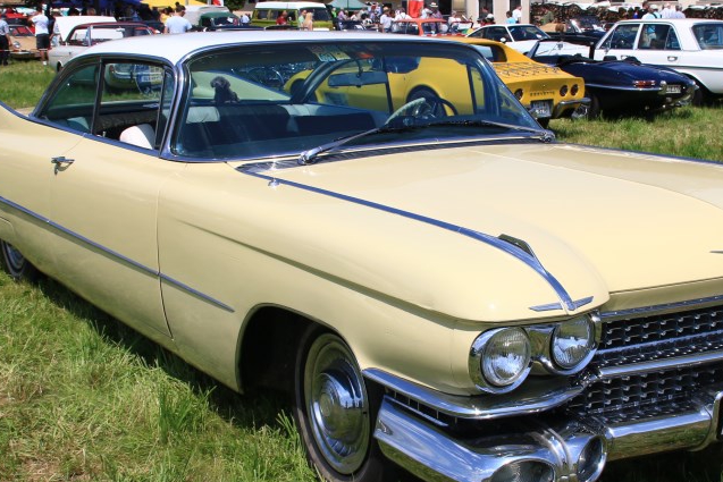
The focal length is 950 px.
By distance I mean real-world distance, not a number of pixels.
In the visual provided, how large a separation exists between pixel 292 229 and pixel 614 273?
3.13ft

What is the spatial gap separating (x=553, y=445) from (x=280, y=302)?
3.06 ft

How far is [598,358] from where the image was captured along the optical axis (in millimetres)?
2489

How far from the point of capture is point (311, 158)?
3.43 meters

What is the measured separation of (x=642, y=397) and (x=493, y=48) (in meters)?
10.7

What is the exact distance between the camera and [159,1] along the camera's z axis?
125 ft

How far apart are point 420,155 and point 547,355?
1.39m

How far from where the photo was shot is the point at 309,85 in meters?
3.78

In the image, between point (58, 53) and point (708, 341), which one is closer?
point (708, 341)

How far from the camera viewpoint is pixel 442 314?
2.28 m

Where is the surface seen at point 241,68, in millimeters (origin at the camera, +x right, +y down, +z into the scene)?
(-463, -666, 3717)

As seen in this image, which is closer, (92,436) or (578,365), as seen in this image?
(578,365)

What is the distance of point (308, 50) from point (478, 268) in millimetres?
1781

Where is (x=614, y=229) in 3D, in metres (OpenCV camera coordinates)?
(0.71, -0.03, 2.64)

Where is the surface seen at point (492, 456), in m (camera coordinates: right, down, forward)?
(0.32, 0.52, 2.28)

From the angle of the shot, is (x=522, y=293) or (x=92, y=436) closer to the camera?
(x=522, y=293)

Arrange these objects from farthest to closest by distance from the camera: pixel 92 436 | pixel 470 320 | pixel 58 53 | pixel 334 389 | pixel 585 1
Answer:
pixel 585 1 → pixel 58 53 → pixel 92 436 → pixel 334 389 → pixel 470 320

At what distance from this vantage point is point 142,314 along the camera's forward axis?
3677 millimetres

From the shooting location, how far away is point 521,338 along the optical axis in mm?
2285

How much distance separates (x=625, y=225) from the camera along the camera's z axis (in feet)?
8.76

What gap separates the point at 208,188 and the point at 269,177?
0.73ft

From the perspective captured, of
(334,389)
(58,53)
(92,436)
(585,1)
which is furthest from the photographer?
(585,1)

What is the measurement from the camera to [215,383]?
3.83 metres
